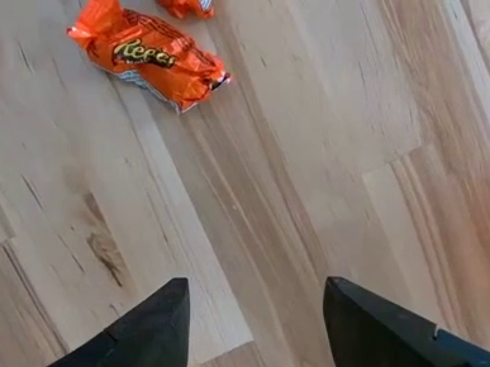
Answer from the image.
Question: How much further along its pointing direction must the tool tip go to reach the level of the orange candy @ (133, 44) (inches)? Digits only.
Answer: 4.3

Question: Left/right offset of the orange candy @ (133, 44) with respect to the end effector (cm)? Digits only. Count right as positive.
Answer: -5.3

